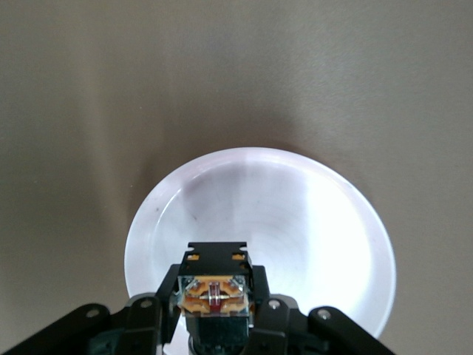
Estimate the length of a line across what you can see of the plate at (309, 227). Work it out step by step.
Actual size ≈ 17.0 cm
Edges: (137, 211), (393, 254)
Size in the image = √((393 - 137)² + (254 - 211)²) = 260 px
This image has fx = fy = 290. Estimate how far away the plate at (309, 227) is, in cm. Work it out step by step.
Distance from the camera = focal length × actual size / size in the image = 290 × 17.0 / 260 = 19.0 cm
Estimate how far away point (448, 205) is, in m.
0.19
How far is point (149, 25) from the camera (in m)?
0.18
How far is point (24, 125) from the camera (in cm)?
19.9
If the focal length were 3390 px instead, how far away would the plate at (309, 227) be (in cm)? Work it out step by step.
Distance from the camera = focal length × actual size / size in the image = 3390 × 17.0 / 260 = 221.7 cm
